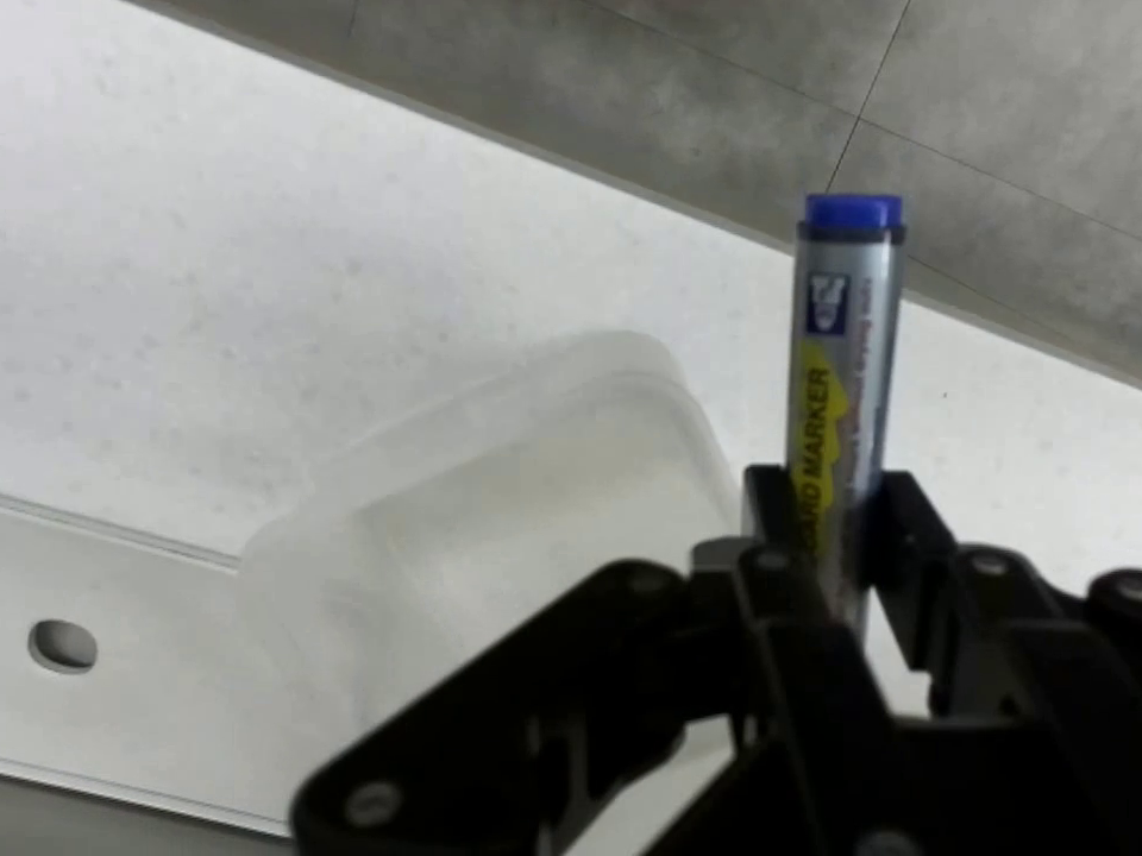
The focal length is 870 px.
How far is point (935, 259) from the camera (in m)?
1.18
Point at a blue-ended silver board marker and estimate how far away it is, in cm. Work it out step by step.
Position in the image: (848, 253)
Opposite edges: (789, 410), (885, 414)
Apparent span = √((885 - 789)² + (414 - 410)²) = 96 px
Physical span ≈ 1.7 cm
Distance from the camera = focal length × physical span / apparent span = 870 × 1.7 / 96 = 15.4 cm
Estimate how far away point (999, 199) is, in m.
1.15
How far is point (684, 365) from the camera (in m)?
0.27
